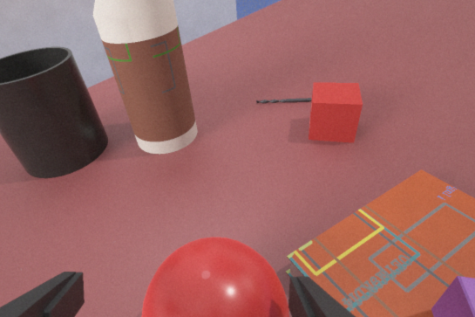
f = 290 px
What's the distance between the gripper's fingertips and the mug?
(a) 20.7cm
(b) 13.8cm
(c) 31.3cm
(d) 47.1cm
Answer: a
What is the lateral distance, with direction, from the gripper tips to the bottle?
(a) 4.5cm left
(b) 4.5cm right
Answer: a
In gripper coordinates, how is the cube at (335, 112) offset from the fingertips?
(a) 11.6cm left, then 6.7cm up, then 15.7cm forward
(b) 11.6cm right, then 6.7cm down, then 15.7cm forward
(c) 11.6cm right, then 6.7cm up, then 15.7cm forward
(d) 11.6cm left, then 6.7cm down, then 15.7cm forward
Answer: c
